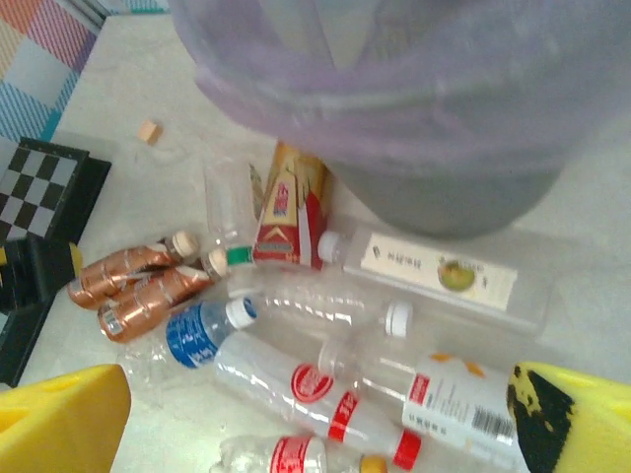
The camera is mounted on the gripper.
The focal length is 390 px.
(1) Seen through the front of a slide of this image, which side holds the white-labelled bottle at (448, 398), right or left?
Solution: right
(2) If the robot's leftward approach in the camera view was meant to end in line with the white-labelled bottle at (448, 398), which error did it make, stopped short or overshot?
Solution: overshot
